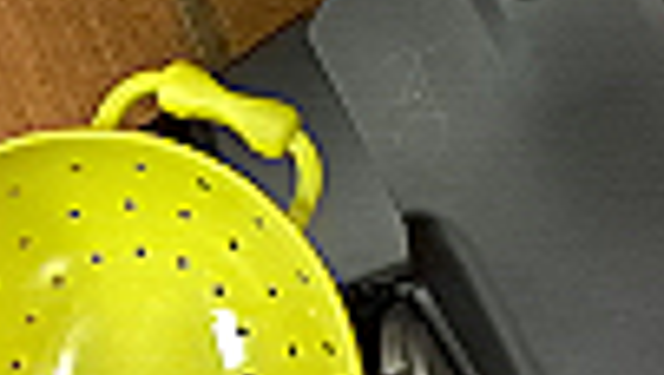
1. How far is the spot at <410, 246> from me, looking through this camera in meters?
~0.458 metres
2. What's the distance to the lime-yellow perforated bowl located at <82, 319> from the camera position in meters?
~0.152 metres
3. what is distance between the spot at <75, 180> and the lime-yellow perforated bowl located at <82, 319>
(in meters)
~0.039 metres
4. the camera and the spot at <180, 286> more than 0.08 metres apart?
Yes
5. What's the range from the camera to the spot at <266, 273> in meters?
~0.148 metres
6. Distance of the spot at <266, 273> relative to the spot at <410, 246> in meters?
~0.319 metres
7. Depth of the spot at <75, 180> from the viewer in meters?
~0.139 metres
